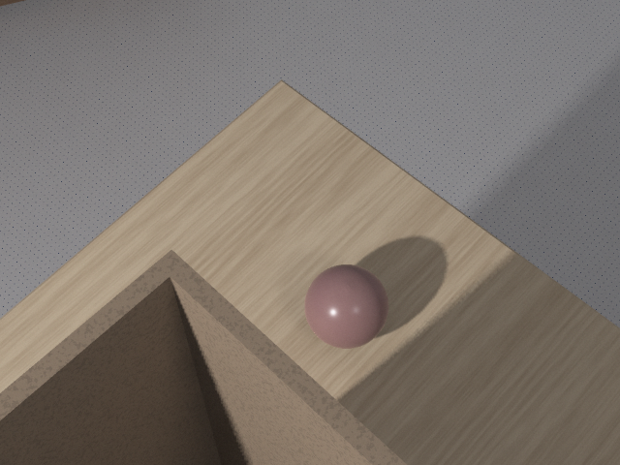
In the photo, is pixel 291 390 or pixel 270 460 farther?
pixel 270 460

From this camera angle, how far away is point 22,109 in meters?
1.59

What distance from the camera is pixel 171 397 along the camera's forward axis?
32.1 centimetres

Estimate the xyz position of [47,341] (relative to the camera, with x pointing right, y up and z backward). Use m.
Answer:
(-0.127, -0.053, -0.497)

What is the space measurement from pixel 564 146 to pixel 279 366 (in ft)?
4.46

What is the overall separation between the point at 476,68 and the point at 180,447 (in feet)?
4.41

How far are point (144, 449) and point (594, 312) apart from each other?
26.0cm

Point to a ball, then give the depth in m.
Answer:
[346, 306], 0.463 m

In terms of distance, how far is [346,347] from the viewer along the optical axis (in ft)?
1.56

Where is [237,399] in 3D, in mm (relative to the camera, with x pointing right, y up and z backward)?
(-21, -50, -303)

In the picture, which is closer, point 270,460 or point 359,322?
point 270,460

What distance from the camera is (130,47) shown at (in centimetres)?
164.7

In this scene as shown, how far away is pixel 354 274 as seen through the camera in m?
0.47

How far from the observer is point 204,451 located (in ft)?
1.25

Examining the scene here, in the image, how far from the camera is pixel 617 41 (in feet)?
5.40

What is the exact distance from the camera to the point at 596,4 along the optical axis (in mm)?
1686

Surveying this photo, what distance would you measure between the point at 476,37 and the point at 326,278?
1255 millimetres

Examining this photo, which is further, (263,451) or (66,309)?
(66,309)
